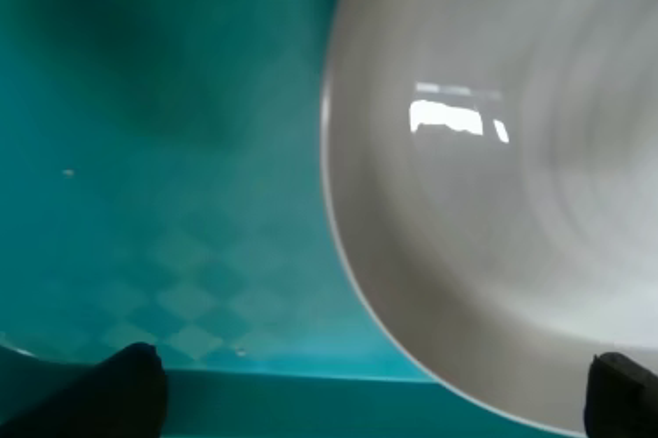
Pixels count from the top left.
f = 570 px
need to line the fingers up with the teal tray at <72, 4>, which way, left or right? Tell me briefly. To bring the tool in line with the teal tray at <72, 4>, nudge it left.
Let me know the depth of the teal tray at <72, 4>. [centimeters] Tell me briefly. The depth of the teal tray at <72, 4> is 9.8cm.
